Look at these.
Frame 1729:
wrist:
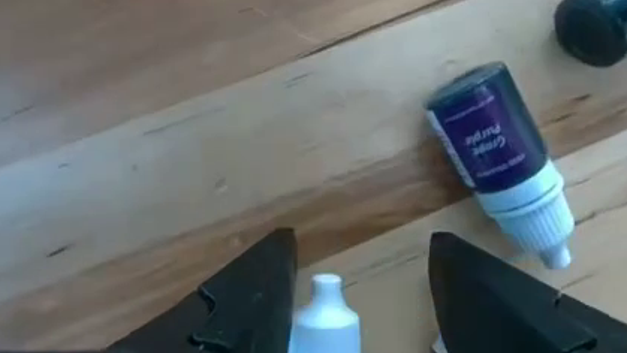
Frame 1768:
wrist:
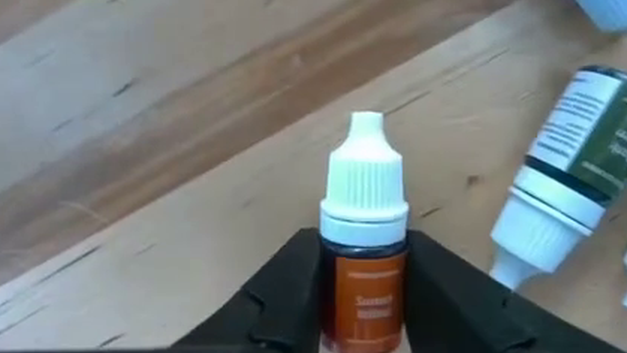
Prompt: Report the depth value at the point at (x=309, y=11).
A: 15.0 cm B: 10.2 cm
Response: B

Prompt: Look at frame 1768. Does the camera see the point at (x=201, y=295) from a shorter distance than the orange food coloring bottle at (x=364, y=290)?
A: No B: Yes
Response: A

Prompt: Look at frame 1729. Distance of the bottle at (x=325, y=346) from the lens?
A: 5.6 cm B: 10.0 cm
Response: B

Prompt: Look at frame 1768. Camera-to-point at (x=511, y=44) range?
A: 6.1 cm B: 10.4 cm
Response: B

